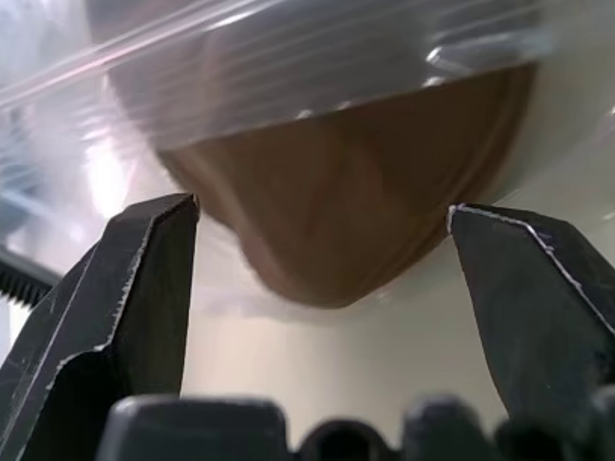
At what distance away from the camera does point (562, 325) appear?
7.1 centimetres

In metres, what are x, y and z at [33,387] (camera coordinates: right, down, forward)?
(-0.027, 0.016, 0.059)

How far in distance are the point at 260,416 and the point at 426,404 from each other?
17 mm

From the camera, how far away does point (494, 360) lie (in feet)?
0.296

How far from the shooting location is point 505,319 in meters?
0.086

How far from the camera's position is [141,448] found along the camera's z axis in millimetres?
55

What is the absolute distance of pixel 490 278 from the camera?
3.55 inches

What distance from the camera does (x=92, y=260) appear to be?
0.070 metres

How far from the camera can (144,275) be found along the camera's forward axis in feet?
0.225

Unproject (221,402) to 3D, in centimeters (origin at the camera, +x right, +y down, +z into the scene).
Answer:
(-0.8, 1.7, 5.9)

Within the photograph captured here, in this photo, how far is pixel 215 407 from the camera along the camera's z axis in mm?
59

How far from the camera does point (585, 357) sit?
0.068 meters

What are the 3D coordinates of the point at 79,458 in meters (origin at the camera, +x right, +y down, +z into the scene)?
(-0.024, 0.024, 0.062)

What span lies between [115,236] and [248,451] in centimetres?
3.3
